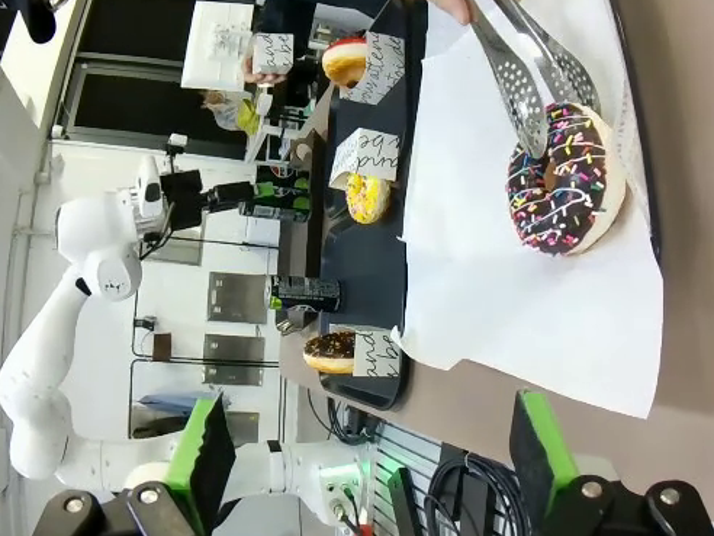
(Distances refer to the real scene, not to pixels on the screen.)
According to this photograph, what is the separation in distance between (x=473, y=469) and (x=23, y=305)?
114.42 inches

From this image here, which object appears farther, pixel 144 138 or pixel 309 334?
pixel 144 138

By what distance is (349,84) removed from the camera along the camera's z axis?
2.230ft

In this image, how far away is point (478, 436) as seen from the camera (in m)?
0.435

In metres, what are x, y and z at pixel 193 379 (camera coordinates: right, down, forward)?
(-0.959, 0.661, 2.948)

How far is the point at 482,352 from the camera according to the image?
0.431 meters

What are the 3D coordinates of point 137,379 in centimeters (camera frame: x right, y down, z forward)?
(-128.2, 65.9, 284.6)

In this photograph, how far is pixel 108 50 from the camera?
124.49 inches

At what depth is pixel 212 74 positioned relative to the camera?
203.6 centimetres

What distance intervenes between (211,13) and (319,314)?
5.719 ft

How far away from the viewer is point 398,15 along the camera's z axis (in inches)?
27.01

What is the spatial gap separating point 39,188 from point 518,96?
10.455 feet

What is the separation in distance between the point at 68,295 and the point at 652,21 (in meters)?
0.843

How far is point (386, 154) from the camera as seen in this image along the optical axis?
62.9 centimetres

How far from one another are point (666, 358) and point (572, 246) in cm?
8.9

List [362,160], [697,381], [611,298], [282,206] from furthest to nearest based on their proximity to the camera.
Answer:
[282,206], [362,160], [611,298], [697,381]

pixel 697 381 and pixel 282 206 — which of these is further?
pixel 282 206

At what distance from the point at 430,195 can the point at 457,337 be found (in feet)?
0.481

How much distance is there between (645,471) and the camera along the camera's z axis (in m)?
0.265

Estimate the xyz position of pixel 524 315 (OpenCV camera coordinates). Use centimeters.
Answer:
(12.7, 3.7, 38.5)

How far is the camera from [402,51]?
2.099 feet

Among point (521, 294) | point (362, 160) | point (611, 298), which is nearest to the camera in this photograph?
point (611, 298)
